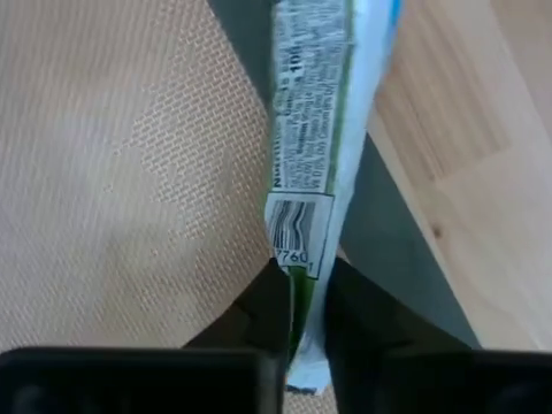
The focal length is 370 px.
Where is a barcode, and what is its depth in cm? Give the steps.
Location: (292, 213)
Endpoints: (288, 250), (294, 202)
Apparent span = sqrt((294 - 288)^2 + (250 - 202)^2) = 48 px
Real span: about 1.2 cm
Depth = focal length * real span / apparent span = 370 * 1.2 / 48 = 9.2 cm
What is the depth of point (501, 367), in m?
0.034
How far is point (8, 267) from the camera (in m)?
0.117
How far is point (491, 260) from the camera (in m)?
0.121
